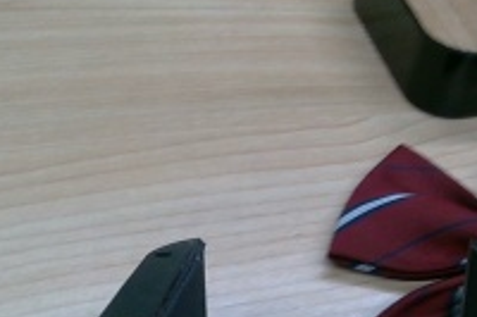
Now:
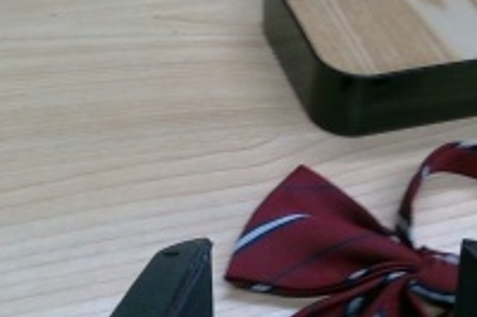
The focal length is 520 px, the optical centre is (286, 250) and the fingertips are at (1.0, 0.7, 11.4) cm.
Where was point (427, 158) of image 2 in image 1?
out of view
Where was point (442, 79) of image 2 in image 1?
out of view
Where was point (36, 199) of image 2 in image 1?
[131, 166]
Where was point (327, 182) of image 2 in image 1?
[430, 163]
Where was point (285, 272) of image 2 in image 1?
[390, 254]
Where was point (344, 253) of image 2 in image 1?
[453, 237]
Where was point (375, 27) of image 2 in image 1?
[473, 7]
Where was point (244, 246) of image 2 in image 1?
[346, 225]
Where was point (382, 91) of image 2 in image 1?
out of view
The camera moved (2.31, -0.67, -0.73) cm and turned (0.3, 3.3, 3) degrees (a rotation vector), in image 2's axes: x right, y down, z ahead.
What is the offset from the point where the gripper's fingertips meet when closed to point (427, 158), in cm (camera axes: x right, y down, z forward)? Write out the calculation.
Same point in image 1: out of view, so can't triangulate
Estimated depth ~ 19.1 cm
Right of the camera = (x - centre x) * depth / focal length = (427 - 286) * 19.1 / 520 = 5.2 cm
Down from the camera = (y - centre y) * depth / focal length = (158 - 250) * 19.1 / 520 = -3.4 cm
Offset = (right, down, depth) - fingertips = (5.2, -3.4, 19.1) - (1.0, 0.7, 11.4) = (4.2, -4.1, 7.7) cm
Between the fingers? no
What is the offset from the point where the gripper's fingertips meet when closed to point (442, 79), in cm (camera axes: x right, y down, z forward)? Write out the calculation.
Same point in image 1: out of view, so can't triangulate
Estimated depth ~ 20.5 cm
Right of the camera = (x - centre x) * depth / focal length = (442 - 286) * 20.5 / 520 = 6.2 cm
Down from the camera = (y - centre y) * depth / focal length = (79 - 250) * 20.5 / 520 = -6.7 cm
Offset = (right, down, depth) - fingertips = (6.2, -6.7, 20.5) - (1.0, 0.7, 11.4) = (5.2, -7.4, 9.1) cm
Between the fingers? no
